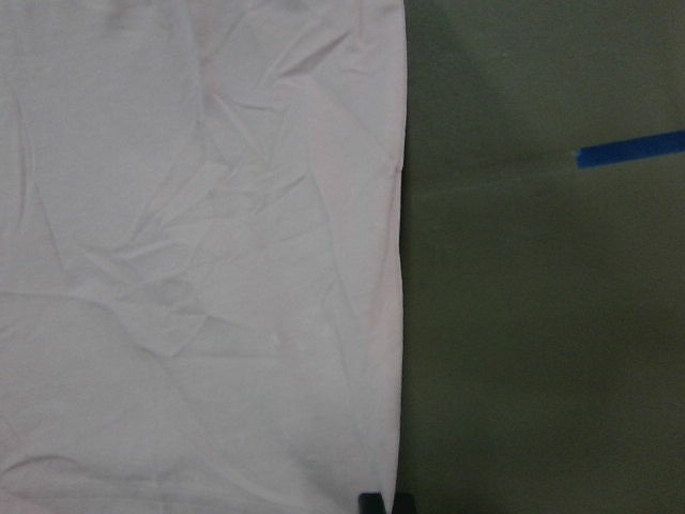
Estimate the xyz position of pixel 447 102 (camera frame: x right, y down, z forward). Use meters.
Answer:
(0.052, -0.077, 0.248)

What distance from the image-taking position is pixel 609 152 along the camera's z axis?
23.7cm

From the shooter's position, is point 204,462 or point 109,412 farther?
point 109,412

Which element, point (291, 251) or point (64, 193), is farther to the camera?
point (64, 193)

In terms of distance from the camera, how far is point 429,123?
252mm

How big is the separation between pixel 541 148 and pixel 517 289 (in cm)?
7.3

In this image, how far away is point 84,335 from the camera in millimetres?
294

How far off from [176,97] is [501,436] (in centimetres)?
26.1

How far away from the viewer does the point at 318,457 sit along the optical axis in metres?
0.24

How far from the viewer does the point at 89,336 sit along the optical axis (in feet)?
0.96

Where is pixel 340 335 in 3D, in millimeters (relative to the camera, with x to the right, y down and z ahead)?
(-1, 40, 248)

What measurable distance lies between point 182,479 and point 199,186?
0.530 feet

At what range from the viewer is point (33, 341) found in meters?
0.30

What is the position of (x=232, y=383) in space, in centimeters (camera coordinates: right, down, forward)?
(-5.9, 6.9, 26.4)

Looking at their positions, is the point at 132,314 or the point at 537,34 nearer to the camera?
the point at 537,34

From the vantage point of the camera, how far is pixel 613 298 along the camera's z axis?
25.0 cm

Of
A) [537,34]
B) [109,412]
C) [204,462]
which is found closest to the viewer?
[537,34]

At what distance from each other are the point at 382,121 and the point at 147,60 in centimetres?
13.5

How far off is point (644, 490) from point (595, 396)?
2.35 inches

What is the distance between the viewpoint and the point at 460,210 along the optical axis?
258 mm

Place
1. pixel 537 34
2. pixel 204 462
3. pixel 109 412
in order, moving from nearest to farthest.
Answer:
pixel 537 34 → pixel 204 462 → pixel 109 412

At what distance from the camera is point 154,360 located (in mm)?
279

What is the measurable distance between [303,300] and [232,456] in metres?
0.09
